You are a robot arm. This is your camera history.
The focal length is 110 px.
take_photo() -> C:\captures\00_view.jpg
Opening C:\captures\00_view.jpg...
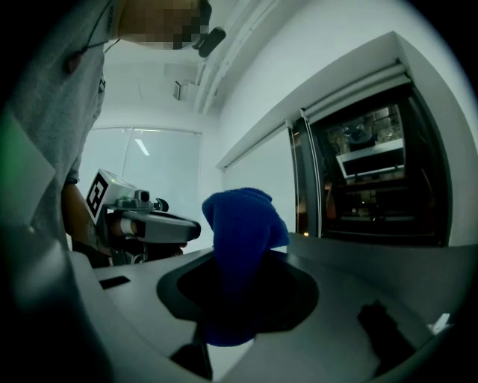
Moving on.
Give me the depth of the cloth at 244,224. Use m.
roughly 0.08 metres
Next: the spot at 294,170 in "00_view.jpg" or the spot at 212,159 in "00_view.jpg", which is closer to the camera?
the spot at 294,170 in "00_view.jpg"
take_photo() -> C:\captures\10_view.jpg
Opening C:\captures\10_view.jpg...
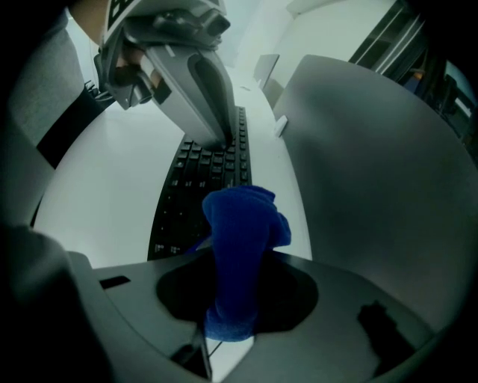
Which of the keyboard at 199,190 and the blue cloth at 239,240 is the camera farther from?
the keyboard
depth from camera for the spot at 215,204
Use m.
roughly 0.09 metres
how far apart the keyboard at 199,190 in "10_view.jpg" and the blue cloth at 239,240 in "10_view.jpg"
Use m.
roughly 0.10 metres
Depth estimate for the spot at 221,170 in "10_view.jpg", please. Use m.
roughly 0.17 metres
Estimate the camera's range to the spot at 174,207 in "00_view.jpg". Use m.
roughly 1.46 metres
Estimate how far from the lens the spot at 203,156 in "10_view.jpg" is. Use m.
roughly 0.18 metres
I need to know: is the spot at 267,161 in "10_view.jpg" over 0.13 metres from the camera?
yes
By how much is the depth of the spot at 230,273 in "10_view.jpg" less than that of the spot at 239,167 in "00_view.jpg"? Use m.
1.27 metres
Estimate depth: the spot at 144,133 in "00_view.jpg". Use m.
roughly 1.33 metres
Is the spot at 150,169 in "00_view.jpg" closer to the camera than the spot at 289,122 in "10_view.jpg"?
no
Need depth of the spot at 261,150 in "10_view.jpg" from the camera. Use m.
roughly 0.26 metres
